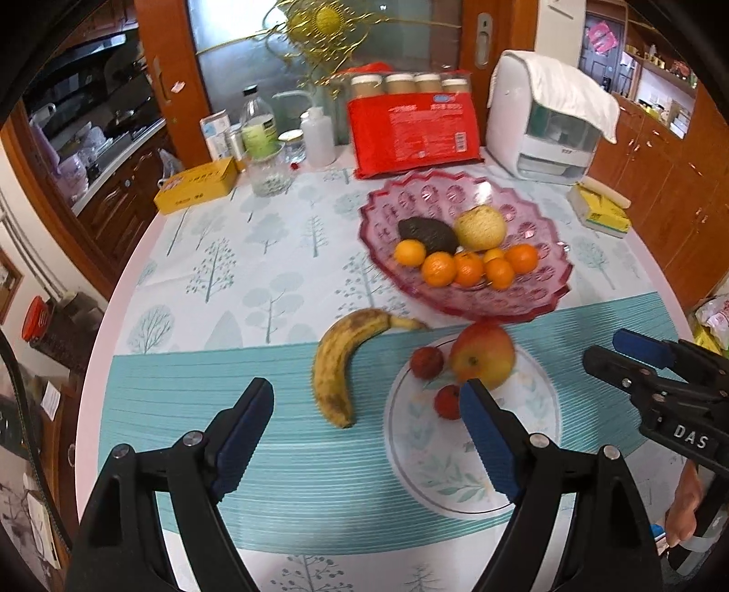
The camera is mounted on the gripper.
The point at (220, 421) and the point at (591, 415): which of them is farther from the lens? The point at (591, 415) is further away.
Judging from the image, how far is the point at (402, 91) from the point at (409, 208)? Somewhere around 25.3 cm.
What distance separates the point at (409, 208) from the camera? Close to 38.0 cm.
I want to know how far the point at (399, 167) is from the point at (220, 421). 50.0 cm or so.
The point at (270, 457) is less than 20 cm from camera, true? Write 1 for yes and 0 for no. 0
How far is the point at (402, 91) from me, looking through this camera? The point at (402, 91) sits about 39.5 cm away.
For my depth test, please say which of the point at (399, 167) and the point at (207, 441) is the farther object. Probably the point at (399, 167).
